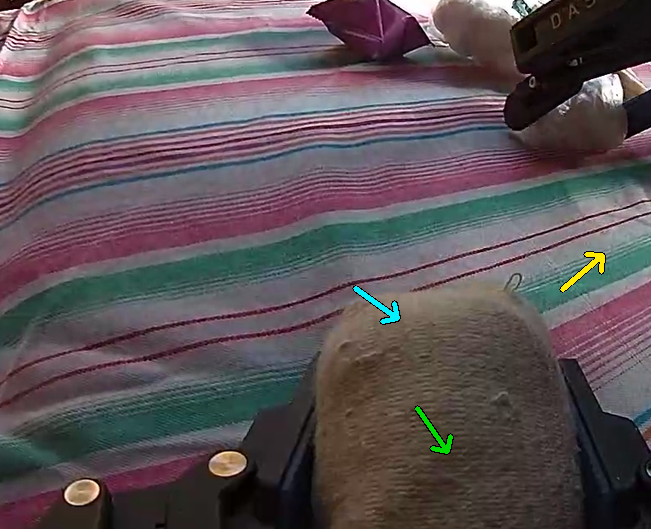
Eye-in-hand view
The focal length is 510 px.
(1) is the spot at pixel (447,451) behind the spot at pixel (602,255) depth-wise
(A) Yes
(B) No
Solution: (B) No
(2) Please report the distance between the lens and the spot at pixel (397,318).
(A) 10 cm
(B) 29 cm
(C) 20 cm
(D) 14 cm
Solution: (A) 10 cm
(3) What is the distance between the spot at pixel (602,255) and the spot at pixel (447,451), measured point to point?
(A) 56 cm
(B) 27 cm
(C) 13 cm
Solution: (C) 13 cm
